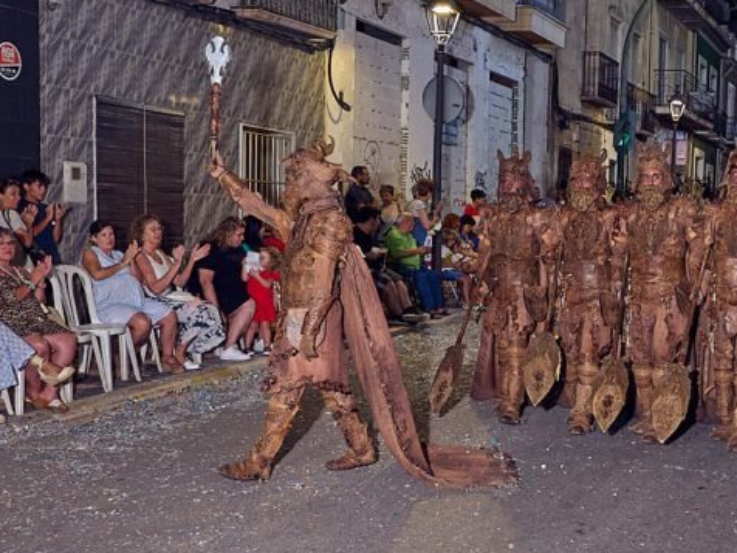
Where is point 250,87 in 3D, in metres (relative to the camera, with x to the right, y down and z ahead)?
(-1.58, -2.54, 17.27)

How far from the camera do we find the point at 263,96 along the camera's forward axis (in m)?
17.6

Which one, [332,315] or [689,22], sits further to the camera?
[689,22]

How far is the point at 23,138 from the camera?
1326cm

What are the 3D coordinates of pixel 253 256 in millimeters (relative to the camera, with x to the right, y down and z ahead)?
(-1125, -194, 12526)

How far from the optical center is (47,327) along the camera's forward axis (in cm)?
954

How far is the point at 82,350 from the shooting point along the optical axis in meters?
10.7

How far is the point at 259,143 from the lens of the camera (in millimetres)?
17783

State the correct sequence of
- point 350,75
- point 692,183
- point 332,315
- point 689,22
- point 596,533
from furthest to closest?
point 689,22 → point 350,75 → point 692,183 → point 332,315 → point 596,533

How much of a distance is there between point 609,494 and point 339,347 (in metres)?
1.73

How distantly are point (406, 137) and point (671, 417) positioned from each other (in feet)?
45.9

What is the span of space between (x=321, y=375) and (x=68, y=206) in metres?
7.67

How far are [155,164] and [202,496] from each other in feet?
30.3

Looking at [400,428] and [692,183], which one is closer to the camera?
[400,428]

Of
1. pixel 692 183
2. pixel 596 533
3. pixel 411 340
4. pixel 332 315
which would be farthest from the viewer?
pixel 411 340

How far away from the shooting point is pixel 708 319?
853cm

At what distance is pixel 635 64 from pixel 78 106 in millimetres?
26391

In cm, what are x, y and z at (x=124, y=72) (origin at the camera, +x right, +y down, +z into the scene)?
(-278, -233, 1478)

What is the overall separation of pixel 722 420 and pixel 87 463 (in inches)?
165

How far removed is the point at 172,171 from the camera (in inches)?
625

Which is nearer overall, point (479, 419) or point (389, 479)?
point (389, 479)

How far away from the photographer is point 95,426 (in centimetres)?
883

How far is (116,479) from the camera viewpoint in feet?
23.6
